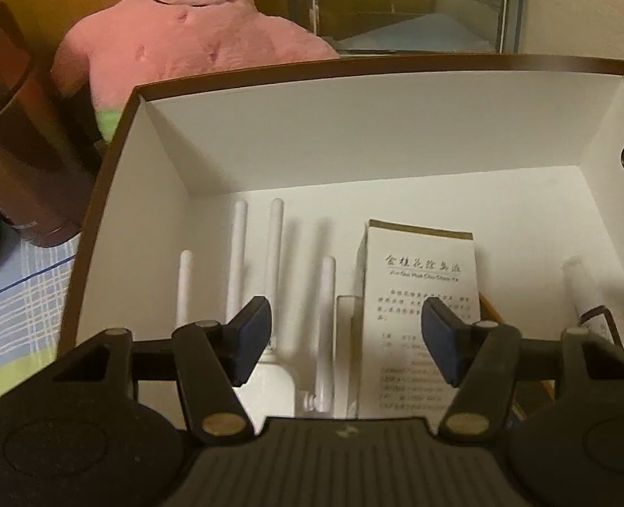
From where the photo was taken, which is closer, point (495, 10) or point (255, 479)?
point (255, 479)

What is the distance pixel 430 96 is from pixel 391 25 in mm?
146

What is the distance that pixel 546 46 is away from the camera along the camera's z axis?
33.4cm

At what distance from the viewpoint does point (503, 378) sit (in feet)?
0.247

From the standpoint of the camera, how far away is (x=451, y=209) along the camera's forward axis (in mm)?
296

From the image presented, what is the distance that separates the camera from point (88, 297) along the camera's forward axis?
176 millimetres

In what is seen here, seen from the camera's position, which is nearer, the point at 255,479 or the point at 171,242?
the point at 255,479

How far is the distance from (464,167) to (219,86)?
0.193 meters

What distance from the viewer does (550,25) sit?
313mm

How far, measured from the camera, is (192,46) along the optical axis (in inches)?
9.43

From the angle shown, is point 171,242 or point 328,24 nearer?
point 171,242

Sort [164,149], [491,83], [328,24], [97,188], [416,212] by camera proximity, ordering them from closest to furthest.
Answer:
[97,188] → [491,83] → [164,149] → [416,212] → [328,24]

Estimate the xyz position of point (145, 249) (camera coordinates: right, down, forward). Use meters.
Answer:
(-0.101, -0.001, 0.237)

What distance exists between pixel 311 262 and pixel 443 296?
4.49 inches

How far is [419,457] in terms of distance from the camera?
5.6 cm

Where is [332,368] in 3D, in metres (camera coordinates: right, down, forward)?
(0.010, 0.062, 0.218)

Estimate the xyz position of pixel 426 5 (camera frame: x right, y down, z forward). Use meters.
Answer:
(0.101, -0.222, 0.316)

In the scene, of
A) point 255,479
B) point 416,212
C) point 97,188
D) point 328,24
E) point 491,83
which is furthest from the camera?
point 328,24

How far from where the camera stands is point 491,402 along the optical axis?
0.067 m

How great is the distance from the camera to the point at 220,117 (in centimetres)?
25.2

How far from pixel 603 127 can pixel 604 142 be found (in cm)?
1.2

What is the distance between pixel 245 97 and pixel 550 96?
203 millimetres

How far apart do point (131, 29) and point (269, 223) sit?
0.578ft
